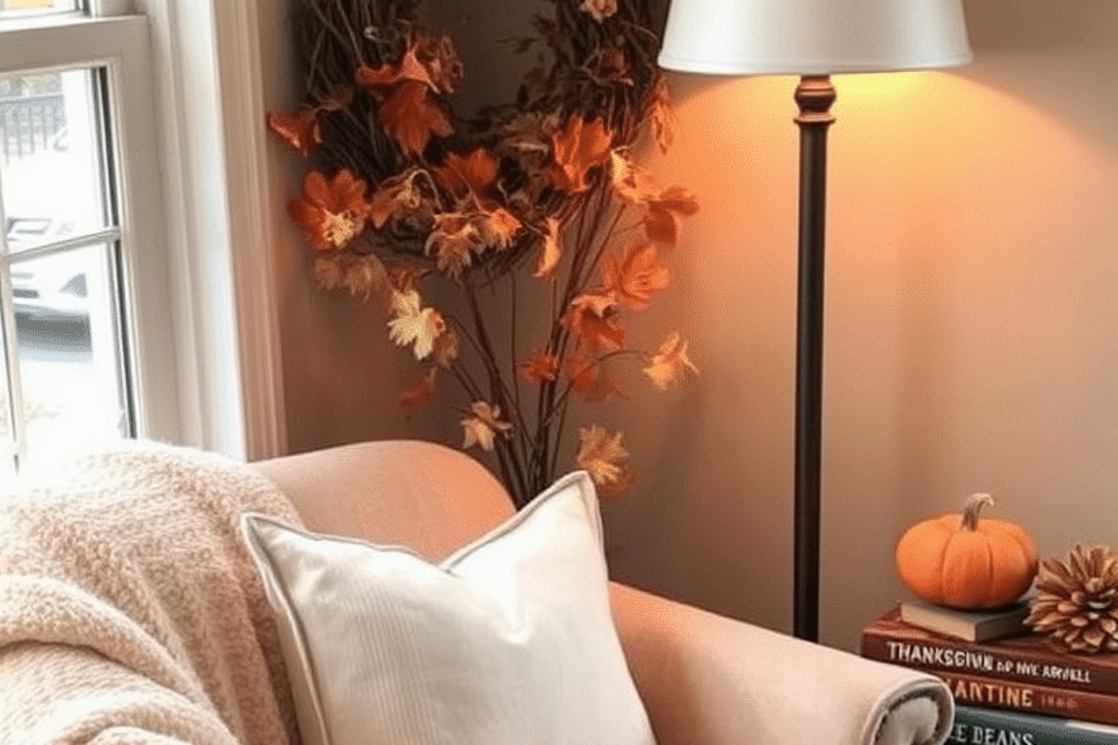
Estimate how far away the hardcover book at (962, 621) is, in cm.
249.8
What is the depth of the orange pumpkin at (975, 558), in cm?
248.6
